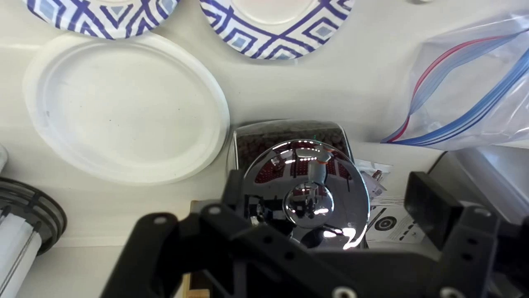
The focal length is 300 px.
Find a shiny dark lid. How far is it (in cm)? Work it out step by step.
Pixel: (306, 191)
Endpoints: (249, 166), (368, 217)
Apparent span = √((368 - 249)² + (217 - 166)²) = 129 px
True span ≈ 12.6 cm
Distance from the camera = focal length · true span / apparent span = 300 · 12.6 / 129 = 29.3 cm
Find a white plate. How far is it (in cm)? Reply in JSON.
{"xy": [127, 106], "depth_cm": 37.0}
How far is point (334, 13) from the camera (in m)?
0.304
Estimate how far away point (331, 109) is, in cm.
41.3
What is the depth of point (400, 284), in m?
0.083
